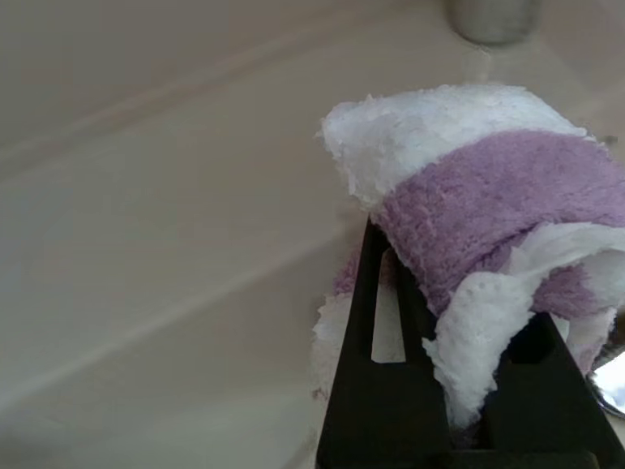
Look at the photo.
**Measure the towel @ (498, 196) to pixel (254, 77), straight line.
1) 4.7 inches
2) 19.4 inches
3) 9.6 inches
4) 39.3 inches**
3

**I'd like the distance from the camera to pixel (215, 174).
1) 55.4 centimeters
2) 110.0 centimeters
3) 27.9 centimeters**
3

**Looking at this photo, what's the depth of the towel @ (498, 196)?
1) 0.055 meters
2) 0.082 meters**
2

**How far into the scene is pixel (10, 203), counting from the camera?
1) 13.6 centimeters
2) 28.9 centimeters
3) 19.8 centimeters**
2

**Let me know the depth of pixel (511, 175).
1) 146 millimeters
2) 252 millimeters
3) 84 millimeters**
3

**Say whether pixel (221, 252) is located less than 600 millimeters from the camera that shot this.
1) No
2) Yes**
2

